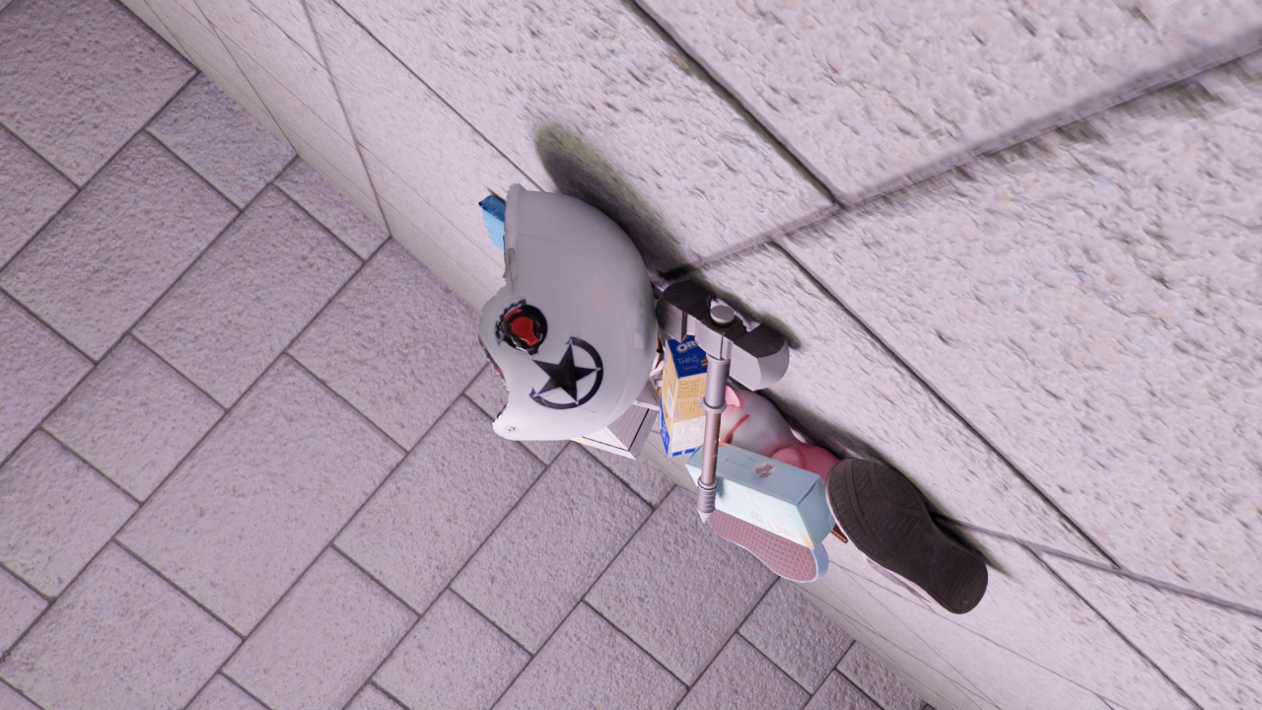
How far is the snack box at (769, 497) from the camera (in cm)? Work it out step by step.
Edges: (687, 460), (835, 522)
Actual span ≈ 18.5 cm
Apparent span = sqrt((835 - 687)^2 + (522 - 460)^2) = 160 px
Focal length ≈ 900 px
Depth = focal length * actual span / apparent span = 900 * 18.5 / 160 = 104.1 cm
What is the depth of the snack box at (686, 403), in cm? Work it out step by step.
Edges: (687, 337), (681, 455)
Actual span ≈ 14.3 cm
Apparent span = sqrt((687 - 681)^2 + (455 - 337)^2) = 118 px
Depth = focal length * actual span / apparent span = 900 * 14.3 / 118 = 109.1 cm
